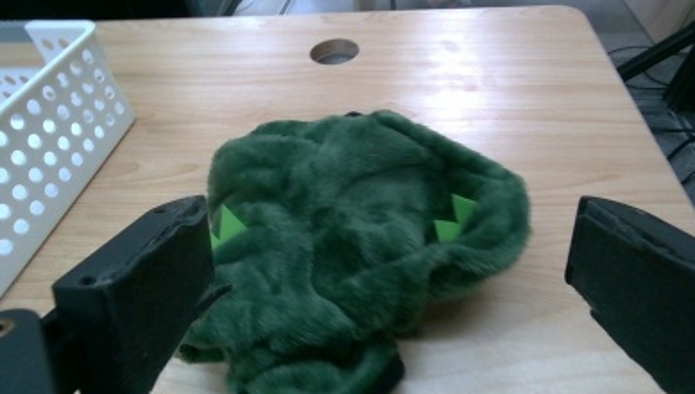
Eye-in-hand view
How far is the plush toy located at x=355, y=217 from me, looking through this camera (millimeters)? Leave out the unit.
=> 208
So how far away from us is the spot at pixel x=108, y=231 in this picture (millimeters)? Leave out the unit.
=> 267
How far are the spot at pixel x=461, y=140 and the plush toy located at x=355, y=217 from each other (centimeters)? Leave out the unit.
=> 12.5
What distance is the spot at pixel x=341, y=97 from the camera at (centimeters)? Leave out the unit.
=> 33.7
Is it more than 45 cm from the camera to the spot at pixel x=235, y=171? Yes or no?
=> no
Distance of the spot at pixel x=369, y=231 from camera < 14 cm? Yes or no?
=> no
